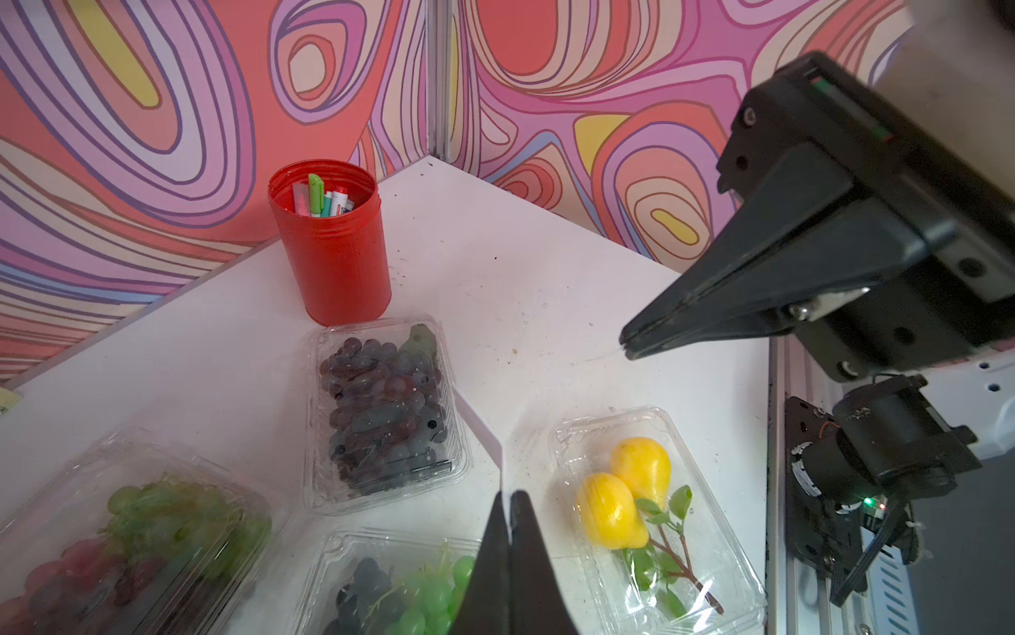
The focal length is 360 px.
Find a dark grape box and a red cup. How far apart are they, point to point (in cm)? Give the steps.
Dark grape box: pixel (386, 433), depth ≈ 30.2 cm
Red cup: pixel (336, 252), depth ≈ 37.3 cm
Difference in the image plane ≈ 17.3 cm
Depth difference = 37.3 - 30.2 = 7.1 cm
Total distance = √(difference in the image plane² + depth difference²) = √(17.3² + 7.1²) = 18.7 cm
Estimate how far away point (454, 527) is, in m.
0.326
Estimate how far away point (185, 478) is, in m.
0.291
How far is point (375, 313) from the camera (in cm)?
45.9
